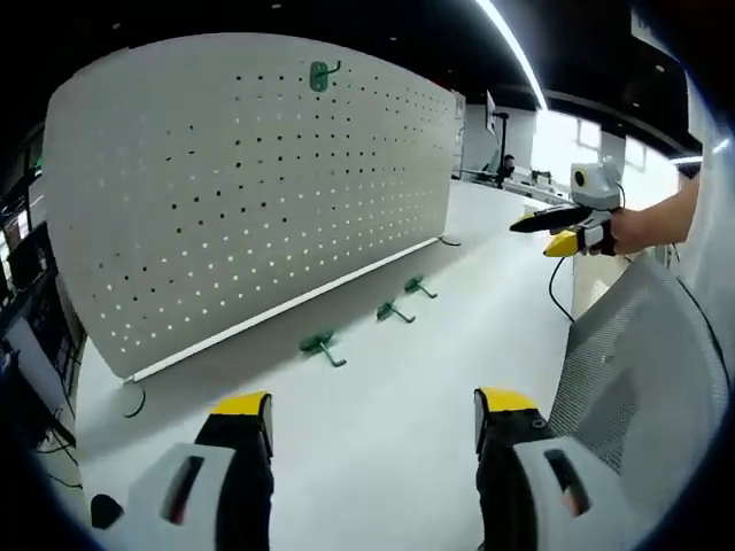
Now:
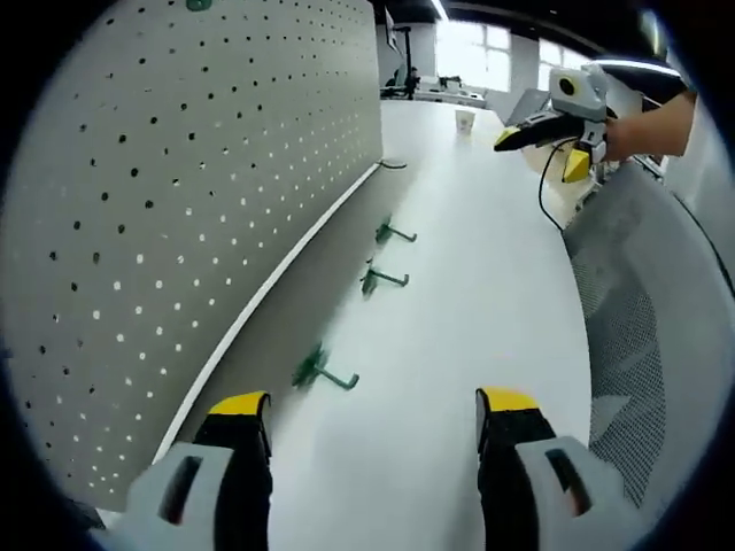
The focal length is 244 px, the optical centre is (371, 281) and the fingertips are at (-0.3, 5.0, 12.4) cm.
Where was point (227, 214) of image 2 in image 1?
[290, 237]
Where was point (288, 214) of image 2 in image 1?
[336, 255]
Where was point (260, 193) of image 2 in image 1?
[319, 232]
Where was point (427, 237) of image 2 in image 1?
[447, 298]
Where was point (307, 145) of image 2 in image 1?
[371, 207]
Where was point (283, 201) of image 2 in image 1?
[334, 244]
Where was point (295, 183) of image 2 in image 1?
[348, 234]
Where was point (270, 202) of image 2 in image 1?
[324, 241]
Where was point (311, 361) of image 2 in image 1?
[320, 339]
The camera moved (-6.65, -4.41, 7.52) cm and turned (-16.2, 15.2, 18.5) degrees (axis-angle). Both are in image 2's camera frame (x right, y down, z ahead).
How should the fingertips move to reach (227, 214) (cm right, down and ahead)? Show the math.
In image 1: (290, 237)
Lens distortion: too large to triangulate
Estimated depth ~ 17.7 cm
Right of the camera ~ -12.3 cm
Down from the camera ~ -5.8 cm
From the fingertips = (right, down, depth) - fingertips = (-12.3, -5.8, 17.7) - (-0.3, 5.0, 12.4) = (-12.0, -10.8, 5.3) cm
Is that point where the fingertips would close? no
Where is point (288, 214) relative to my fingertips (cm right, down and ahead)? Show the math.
In image 1: (336, 255)
Lens distortion: too large to triangulate
Estimated depth ~ 25.7 cm
Right of the camera ~ -9.4 cm
Down from the camera ~ -7.6 cm
From the fingertips = (right, down, depth) - fingertips = (-9.4, -7.6, 25.7) - (-0.3, 5.0, 12.4) = (-9.1, -12.6, 13.3) cm
Is that point where the fingertips would close? no
